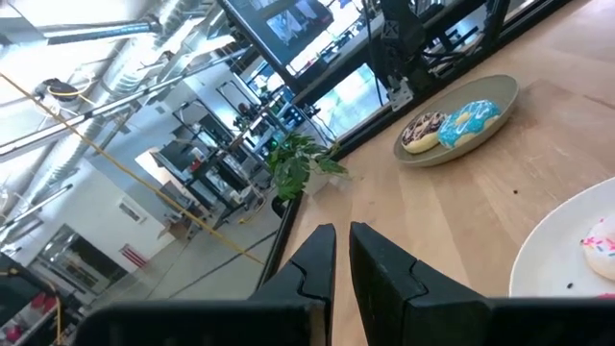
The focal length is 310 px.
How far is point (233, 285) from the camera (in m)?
2.465
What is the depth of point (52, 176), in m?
3.754
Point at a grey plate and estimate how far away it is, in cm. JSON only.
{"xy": [494, 87], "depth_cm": 45.3}
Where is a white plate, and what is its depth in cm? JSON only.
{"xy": [550, 265], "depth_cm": 22.2}
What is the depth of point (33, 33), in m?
2.305
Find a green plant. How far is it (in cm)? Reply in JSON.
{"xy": [298, 150], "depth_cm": 65.1}
